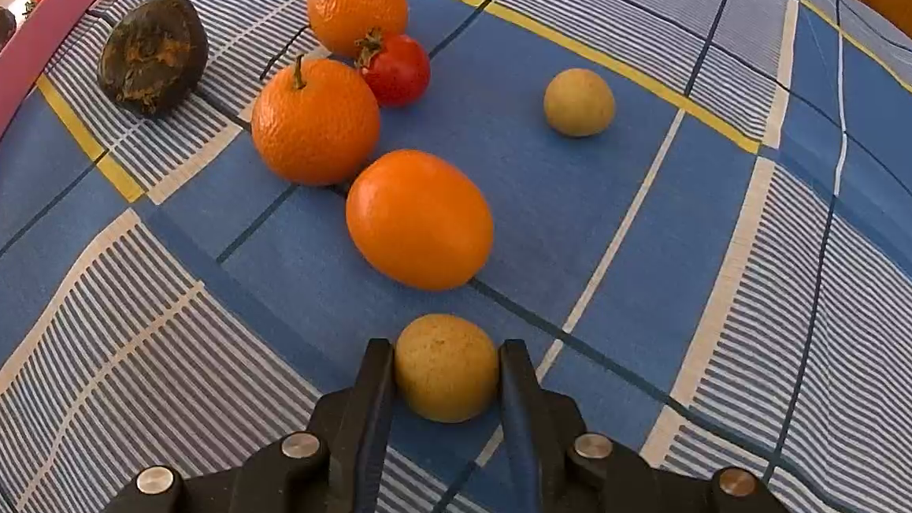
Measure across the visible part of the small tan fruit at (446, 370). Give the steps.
Real size: about 2.7 cm
Endpoints: (446, 314), (446, 423)
Size in pixels = 423 - 314 = 109 px
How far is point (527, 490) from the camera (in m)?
0.07
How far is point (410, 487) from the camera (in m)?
0.11
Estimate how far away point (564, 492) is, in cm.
7.2
